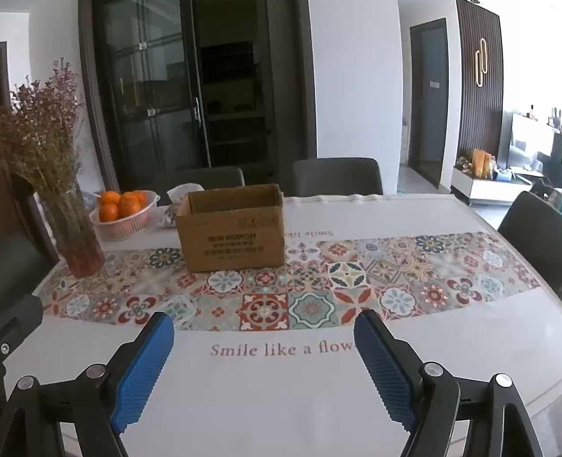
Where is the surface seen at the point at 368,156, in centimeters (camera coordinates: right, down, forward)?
(59.4, -48.9, 174.3)

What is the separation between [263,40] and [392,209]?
4.850 ft

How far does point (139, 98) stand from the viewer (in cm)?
158.3

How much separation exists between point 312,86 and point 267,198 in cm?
116.0

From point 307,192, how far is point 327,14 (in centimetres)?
121.2

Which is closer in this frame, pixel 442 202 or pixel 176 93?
pixel 442 202

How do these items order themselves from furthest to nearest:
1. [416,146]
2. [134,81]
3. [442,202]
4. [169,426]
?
[416,146], [134,81], [442,202], [169,426]

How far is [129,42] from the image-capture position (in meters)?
1.36

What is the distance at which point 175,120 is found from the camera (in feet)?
5.52

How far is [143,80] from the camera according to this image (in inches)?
59.95

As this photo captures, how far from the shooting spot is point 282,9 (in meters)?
1.42

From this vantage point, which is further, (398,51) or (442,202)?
(398,51)

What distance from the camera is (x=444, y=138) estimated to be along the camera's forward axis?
105.14 inches

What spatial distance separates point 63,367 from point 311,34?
6.084 feet

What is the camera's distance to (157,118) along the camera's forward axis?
1668 mm

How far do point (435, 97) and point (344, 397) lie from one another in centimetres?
370.8

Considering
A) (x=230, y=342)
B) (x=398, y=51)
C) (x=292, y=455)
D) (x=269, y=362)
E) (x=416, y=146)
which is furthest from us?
(x=416, y=146)

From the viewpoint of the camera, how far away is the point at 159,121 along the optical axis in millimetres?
1681

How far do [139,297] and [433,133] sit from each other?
3.78 meters

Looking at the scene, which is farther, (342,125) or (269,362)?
(342,125)

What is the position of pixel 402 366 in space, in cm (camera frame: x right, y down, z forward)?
(4.1, 4.5, 7.6)

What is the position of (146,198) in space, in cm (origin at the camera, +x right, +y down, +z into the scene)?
(-49.9, -11.5, 92.6)

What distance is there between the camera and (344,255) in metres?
0.67
